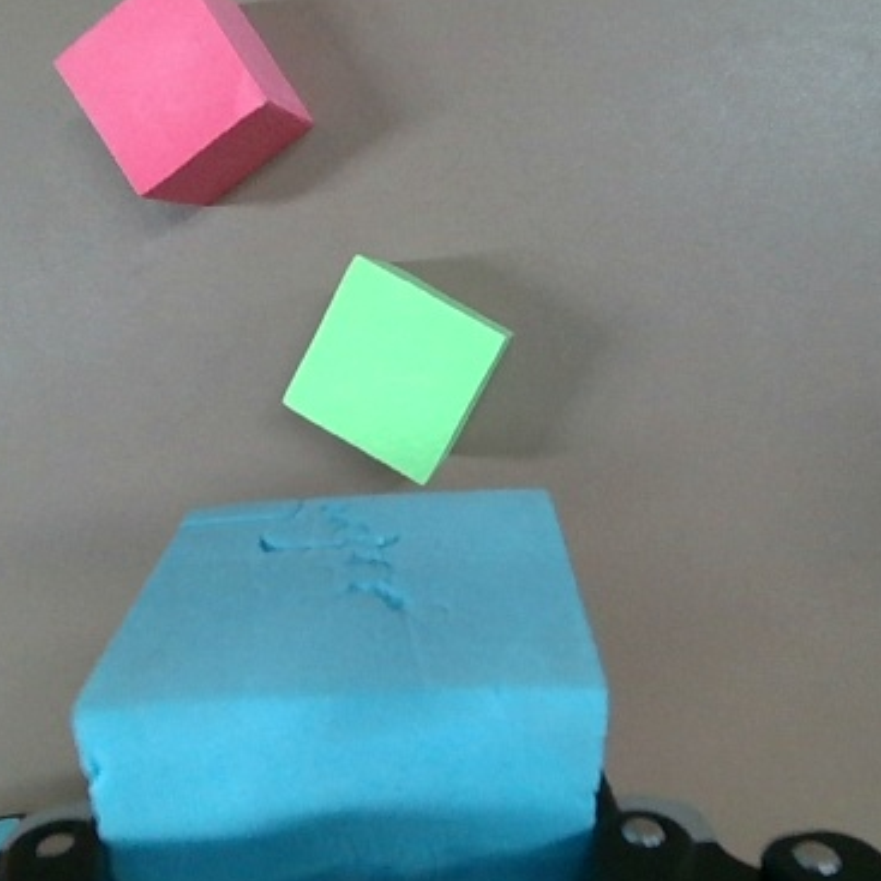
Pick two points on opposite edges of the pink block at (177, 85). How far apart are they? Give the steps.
Actual size ≈ 7.8 cm
Endpoints: (120, 5), (244, 179)
Size in pixels = sqrt((244 - 120)^2 + (179 - 5)^2) = 214 px
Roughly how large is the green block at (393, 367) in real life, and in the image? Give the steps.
Actual size ≈ 6.3 cm
Endpoints: (350, 443), (437, 291)
Size in pixels = sqrt((437 - 350)^2 + (443 - 291)^2) = 175 px
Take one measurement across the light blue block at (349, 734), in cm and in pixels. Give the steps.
Actual size ≈ 6.0 cm
Endpoints: (78, 742), (603, 727)
Size in pixels = sqrt((603 - 78)^2 + (742 - 727)^2) = 525 px
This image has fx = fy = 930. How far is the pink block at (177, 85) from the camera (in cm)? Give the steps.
Depth = focal length * actual size / size in pixels = 930 * 7.8 / 214 = 33.9 cm
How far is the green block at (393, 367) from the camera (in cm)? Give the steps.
Depth = focal length * actual size / size in pixels = 930 * 6.3 / 175 = 33.5 cm
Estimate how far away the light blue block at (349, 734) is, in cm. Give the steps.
Depth = focal length * actual size / size in pixels = 930 * 6.0 / 525 = 10.6 cm
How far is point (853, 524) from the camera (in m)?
0.363
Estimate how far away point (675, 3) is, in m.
0.349
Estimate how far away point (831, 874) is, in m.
0.101
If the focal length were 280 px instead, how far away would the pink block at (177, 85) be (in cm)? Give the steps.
Depth = focal length * actual size / size in pixels = 280 * 7.8 / 214 = 10.2 cm
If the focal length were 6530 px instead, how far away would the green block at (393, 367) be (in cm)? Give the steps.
Depth = focal length * actual size / size in pixels = 6530 * 6.3 / 175 = 235.1 cm
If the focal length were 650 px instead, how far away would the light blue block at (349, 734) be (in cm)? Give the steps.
Depth = focal length * actual size / size in pixels = 650 * 6.0 / 525 = 7.4 cm
